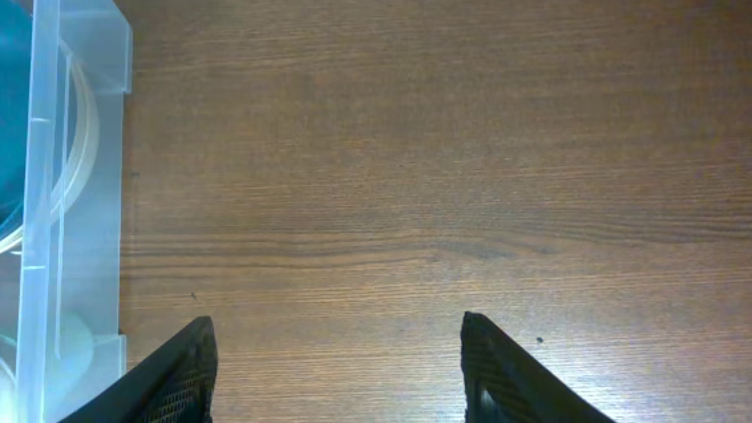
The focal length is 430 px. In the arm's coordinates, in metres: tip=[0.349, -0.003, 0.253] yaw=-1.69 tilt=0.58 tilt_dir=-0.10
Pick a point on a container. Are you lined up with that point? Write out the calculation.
Container: pixel (32, 294)
Where the gripper would land: (332, 274)
Gap right in the image ≈ -0.157 m
Gap up in the image ≈ -0.005 m
Image right, in the arm's axes = (cos(yaw), sin(yaw)) = (cos(-1.69), sin(-1.69)) = (-0.119, -0.993)
Image up, in the arm's axes = (-sin(yaw), cos(yaw)) = (0.993, -0.119)
Move = gap right · image right + gap up · image up = -0.157 · (-0.119, -0.993) + (-0.005) · (0.993, -0.119) = (0.014, 0.156) m
Target = tip + move = (0.349, -0.003) + (0.014, 0.156) = (0.363, 0.153) m
Distance to move = √(0.014² + 0.156²) = 0.157 m
Lined up (within 0.02 m)? 0.157 ≥ 0.02, so no
